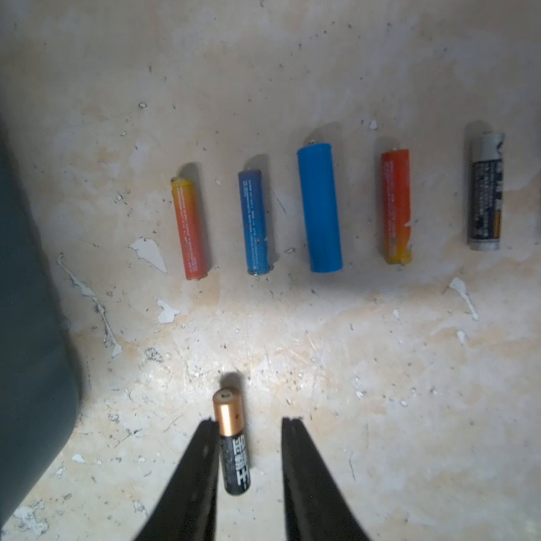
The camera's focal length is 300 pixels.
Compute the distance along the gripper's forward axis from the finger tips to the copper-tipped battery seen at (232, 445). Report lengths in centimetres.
3.2 centimetres
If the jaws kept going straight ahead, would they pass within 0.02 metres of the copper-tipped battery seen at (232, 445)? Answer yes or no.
no
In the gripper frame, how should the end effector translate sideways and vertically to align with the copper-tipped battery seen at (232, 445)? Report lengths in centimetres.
left 0.2 centimetres and down 4.9 centimetres
